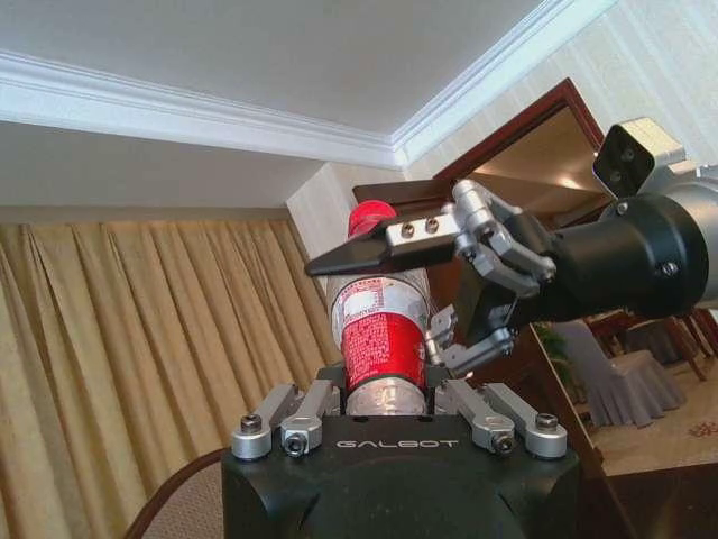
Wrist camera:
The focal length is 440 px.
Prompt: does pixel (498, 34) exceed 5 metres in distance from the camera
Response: No

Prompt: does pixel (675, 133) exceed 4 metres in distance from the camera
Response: No

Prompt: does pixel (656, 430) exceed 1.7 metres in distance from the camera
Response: Yes

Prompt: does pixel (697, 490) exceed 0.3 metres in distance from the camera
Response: Yes

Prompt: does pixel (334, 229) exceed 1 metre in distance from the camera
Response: Yes

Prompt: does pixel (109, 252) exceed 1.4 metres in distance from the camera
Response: Yes

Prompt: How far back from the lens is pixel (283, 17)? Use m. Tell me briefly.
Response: Estimated at 1.71 metres.

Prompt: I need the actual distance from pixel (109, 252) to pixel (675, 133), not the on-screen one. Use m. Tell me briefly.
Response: That's roughly 2.81 metres.

